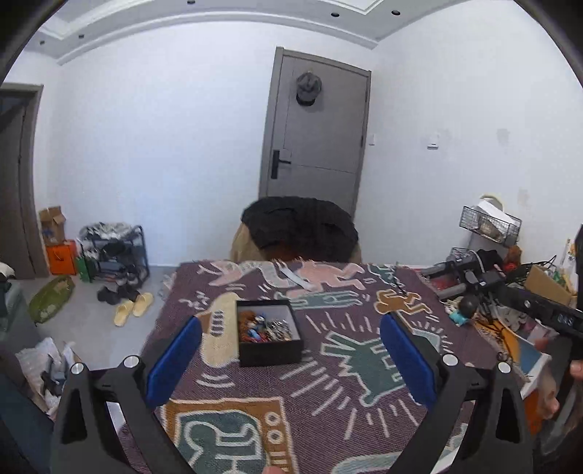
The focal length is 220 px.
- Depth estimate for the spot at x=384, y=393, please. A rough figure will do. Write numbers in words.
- Twelve inches.
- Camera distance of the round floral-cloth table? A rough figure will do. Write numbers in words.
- No round floral-cloth table in view.
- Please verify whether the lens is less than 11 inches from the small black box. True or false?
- False.
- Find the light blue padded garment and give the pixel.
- No light blue padded garment visible.
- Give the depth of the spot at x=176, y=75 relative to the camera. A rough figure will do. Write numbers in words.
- Forty-eight inches.
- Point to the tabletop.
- x=328, y=412
